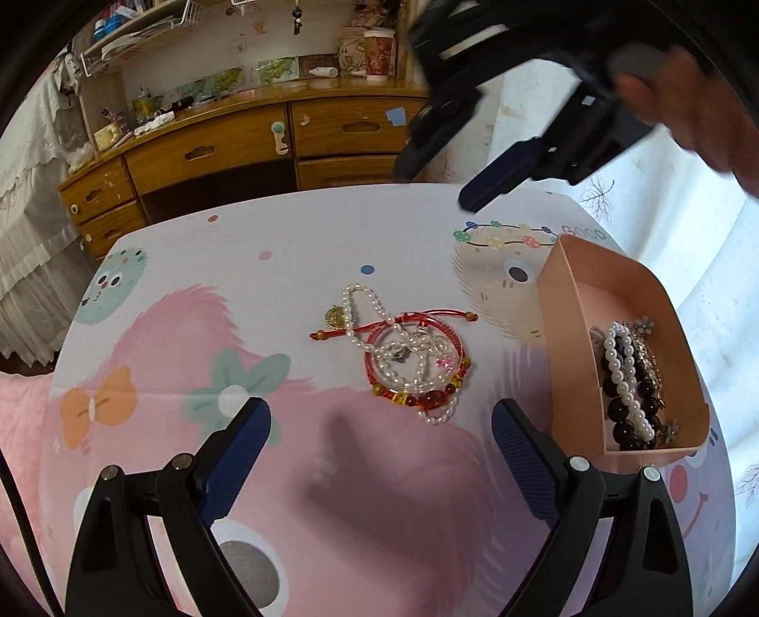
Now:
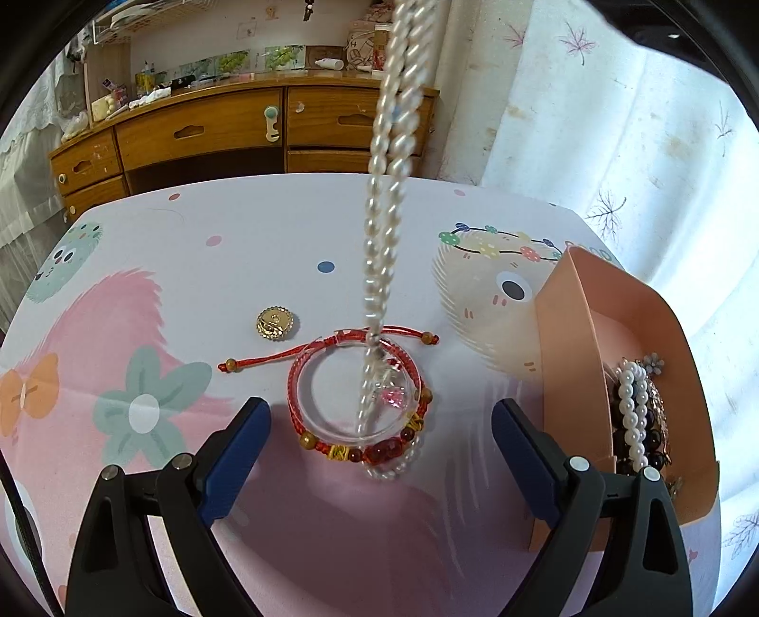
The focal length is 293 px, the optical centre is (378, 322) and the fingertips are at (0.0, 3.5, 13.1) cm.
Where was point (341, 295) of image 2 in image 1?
[384, 292]
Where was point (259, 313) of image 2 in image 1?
[325, 312]
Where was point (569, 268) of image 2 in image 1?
[560, 255]
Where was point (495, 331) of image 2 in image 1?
[506, 308]
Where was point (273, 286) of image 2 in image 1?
[327, 290]
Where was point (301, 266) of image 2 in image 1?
[346, 270]
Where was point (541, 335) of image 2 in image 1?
[543, 309]
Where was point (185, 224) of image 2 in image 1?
[232, 243]
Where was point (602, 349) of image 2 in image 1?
[594, 318]
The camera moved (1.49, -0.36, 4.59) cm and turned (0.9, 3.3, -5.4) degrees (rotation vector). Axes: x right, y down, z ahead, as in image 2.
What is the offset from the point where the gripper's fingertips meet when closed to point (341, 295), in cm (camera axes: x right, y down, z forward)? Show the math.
In image 1: (384, 292)
Lens distortion: small
Without the rotation = (384, 292) rotated by (-0.9, -3.3, 5.4) degrees = (370, 297)
Disparity in x = 370 - 341 = 29 px
Pixels from centre = 370 - 378 = -8 px
Depth = (focal length · move right - pixels from centre · move ahead) / disparity = (293 · 1.49 - (-8) · 4.59) / 29 = (436.57 - (-36.72)) / 29 = 473.29 / 29 = 16.3 cm
Right of the camera = (x - centre x) · depth / focal length = (341 - 378) · 16.3 / 293 = -2.1 cm
Down from the camera = (y - centre y) · depth / focal length = (295 - 322) · 16.3 / 293 = -1.5 cm
From the fingertips = (right, down, depth) - fingertips = (-2.1, -1.5, 16.3) - (0.0, 3.5, 13.1) = (-2.1, -5.0, 3.2) cm
Is that point where the fingertips would close? no
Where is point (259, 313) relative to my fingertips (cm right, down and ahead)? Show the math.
In image 1: (325, 312)
Lens distortion: too large to triangulate
Depth ≈ 15.0 cm
Right of the camera ≈ -6.5 cm
Down from the camera ≈ -0.4 cm
From the fingertips = (right, down, depth) - fingertips = (-6.5, -0.4, 15.0) - (0.0, 3.5, 13.1) = (-6.5, -3.9, 1.9) cm
Is that point where the fingertips would close? no
